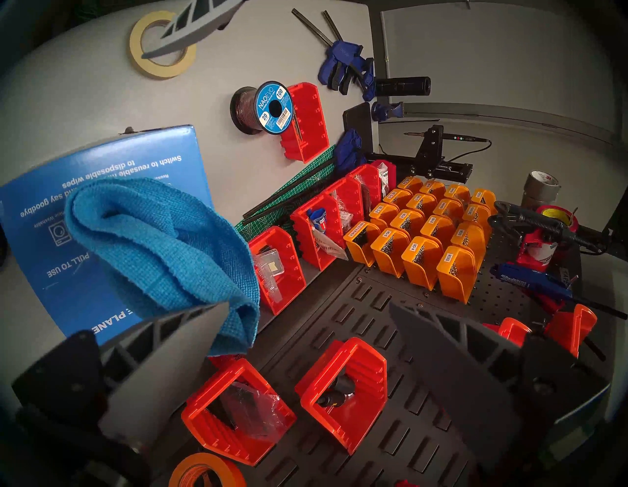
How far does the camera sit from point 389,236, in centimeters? I'd estimate 57.1 centimeters.
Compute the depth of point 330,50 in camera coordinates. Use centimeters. The depth is 57.5 centimeters.
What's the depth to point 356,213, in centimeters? Looks like 65.4 centimeters.
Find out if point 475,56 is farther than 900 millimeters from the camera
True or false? True.
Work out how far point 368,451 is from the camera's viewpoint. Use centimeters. About 30.5 centimeters from the camera.
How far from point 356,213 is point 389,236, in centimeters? Best guess: 12.3 centimeters.
